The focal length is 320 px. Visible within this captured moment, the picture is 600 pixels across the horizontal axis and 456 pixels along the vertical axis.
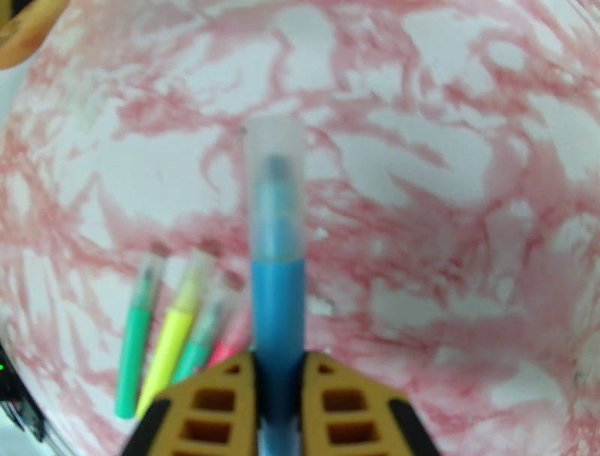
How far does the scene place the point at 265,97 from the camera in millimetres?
179

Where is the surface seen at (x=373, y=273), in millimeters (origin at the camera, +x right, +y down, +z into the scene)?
(44, 28, 147)

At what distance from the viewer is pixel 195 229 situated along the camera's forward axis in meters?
0.178

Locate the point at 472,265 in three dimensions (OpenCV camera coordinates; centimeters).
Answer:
(9.4, 2.5, 13.2)

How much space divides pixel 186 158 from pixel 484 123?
17.9 centimetres

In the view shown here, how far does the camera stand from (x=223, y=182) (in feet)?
0.583

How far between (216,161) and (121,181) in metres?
0.081

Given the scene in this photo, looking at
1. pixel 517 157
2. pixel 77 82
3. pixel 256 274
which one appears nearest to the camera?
pixel 256 274

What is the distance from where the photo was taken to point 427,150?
5.80 inches

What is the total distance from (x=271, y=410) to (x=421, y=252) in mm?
102

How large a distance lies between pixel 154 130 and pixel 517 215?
0.764 feet

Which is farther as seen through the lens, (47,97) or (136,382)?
(47,97)

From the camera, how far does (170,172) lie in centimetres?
19.1

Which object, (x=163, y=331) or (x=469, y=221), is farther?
(x=163, y=331)

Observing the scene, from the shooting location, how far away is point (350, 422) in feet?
0.179

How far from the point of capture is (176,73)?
0.673 ft

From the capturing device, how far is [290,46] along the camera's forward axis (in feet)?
0.591

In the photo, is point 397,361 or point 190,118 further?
point 190,118

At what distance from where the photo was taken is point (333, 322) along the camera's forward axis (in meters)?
0.149

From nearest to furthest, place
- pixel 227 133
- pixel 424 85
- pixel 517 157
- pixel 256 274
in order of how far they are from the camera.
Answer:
pixel 256 274
pixel 517 157
pixel 424 85
pixel 227 133

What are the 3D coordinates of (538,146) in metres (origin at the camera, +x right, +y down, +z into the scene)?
(0.146, -0.040, 0.126)

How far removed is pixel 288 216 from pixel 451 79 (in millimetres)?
144
